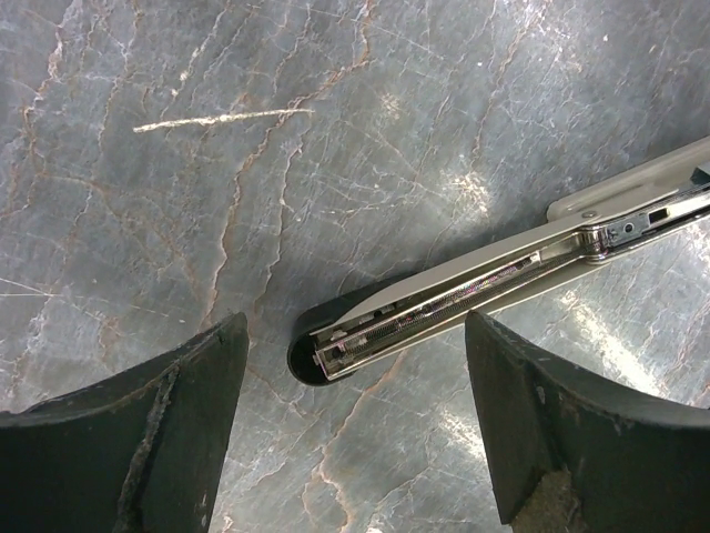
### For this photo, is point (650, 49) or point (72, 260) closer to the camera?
It's point (72, 260).

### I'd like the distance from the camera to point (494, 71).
7.5in.

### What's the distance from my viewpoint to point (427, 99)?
Its depth is about 7.3in.

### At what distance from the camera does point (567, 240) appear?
7.6in.

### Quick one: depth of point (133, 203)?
Close to 6.8in.

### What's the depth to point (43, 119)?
About 6.3in from the camera.

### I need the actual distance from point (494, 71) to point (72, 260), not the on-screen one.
That's roughly 7.6in.

